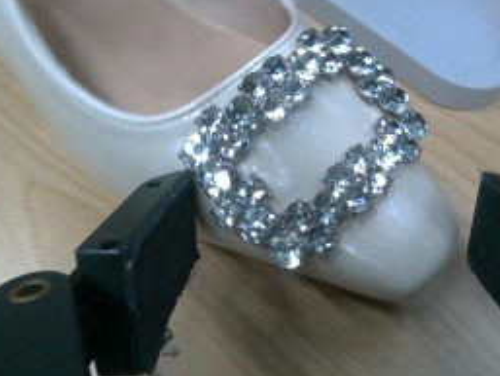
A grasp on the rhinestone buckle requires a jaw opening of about 48 mm.
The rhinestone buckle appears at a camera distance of 83 mm.
